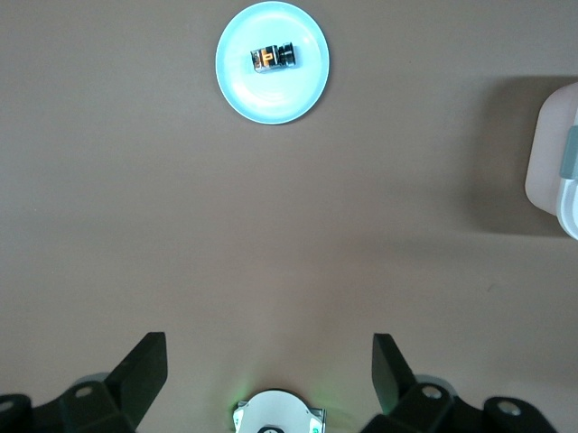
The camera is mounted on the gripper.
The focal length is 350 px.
What distance is the surface at (134, 127) from the camera at (inches)?
24.7
How far back from the lens is the blue plate at (272, 101) (inches)?
23.2
What is the depth value of the surface at (403, 82) (inches)?
22.3
Can you measure the blue plate at (272, 101) to the surface at (134, 127) (inches)?
10.1
Distance from camera to the surface at (209, 130): does it exceed 60 inches? Write 1 for yes and 0 for no.
0
